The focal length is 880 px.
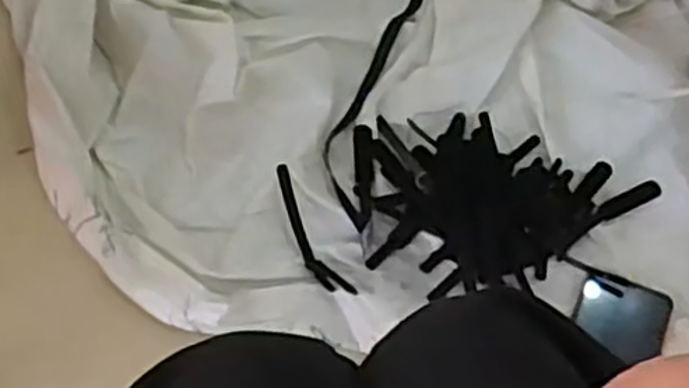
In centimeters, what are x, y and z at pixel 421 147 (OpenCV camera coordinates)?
(7.3, -4.4, 83.5)

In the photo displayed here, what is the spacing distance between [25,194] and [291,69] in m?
0.287

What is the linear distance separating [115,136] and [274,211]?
0.598 ft

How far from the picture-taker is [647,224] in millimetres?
808

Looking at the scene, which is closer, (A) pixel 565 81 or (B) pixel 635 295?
(B) pixel 635 295

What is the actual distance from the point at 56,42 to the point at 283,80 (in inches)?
8.43

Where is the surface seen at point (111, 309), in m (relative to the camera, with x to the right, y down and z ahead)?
(-0.209, 0.103, 0.786)

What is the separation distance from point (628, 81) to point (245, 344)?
0.610 m

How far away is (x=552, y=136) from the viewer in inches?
32.87

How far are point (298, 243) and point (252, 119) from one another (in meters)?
0.138

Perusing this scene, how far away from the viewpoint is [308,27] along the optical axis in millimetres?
903

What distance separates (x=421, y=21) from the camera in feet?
2.999

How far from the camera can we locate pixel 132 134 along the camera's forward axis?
87.1 centimetres

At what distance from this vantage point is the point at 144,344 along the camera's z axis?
76.0cm

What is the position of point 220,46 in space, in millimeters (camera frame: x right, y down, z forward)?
(-119, -141, 844)

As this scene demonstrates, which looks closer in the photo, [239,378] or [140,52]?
[239,378]

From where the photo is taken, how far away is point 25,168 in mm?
879

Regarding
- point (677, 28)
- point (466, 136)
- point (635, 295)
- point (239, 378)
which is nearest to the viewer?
point (239, 378)

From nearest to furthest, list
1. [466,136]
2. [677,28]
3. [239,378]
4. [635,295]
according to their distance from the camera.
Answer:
[239,378] → [635,295] → [466,136] → [677,28]

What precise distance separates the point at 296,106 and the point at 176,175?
0.132 m

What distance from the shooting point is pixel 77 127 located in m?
0.834

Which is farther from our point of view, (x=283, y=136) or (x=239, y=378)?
(x=283, y=136)

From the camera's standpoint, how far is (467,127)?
33.03 inches
